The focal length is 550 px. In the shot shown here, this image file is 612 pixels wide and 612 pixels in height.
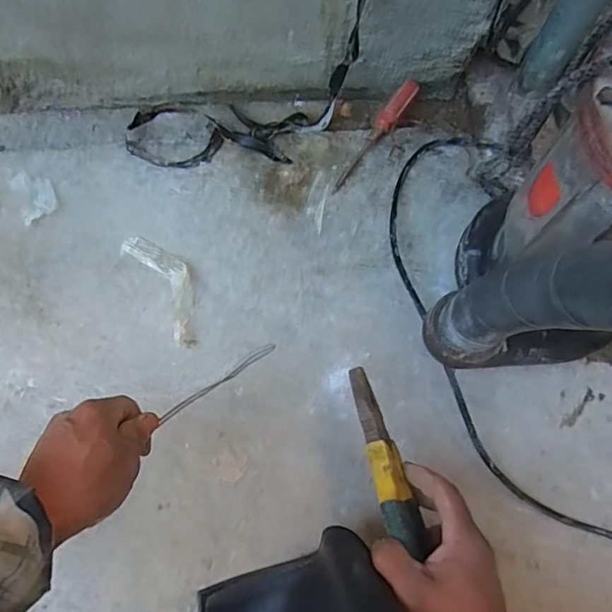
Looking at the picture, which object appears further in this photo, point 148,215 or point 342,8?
point 148,215

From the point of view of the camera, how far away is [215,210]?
0.583 metres

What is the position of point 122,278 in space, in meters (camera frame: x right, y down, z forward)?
(-0.190, -0.028, 0.565)

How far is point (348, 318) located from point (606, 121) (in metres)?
0.314

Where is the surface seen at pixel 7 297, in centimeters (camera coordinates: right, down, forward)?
(-30.7, -0.9, 56.1)

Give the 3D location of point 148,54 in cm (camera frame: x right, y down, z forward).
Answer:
(-15.7, -25.1, 54.3)

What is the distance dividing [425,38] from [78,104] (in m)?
0.383

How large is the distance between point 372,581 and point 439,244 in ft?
1.098

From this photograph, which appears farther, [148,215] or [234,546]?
[148,215]

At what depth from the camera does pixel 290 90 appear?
0.610m

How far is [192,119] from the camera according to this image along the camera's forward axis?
624 mm

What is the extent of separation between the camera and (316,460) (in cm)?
52.4

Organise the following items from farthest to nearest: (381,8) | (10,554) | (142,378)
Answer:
(142,378)
(381,8)
(10,554)

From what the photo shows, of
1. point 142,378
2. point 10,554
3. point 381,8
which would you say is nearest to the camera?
point 10,554

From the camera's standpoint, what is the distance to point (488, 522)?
0.509 m

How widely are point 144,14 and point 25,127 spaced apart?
0.228 m

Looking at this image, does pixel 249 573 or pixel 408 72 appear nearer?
pixel 249 573

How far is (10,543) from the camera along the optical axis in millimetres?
298

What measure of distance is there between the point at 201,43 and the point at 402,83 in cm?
22.1

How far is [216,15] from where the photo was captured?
49.2cm

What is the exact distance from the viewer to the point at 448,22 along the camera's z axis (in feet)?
1.700

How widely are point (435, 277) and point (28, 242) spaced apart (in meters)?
0.427

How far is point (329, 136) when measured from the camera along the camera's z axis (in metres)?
0.606
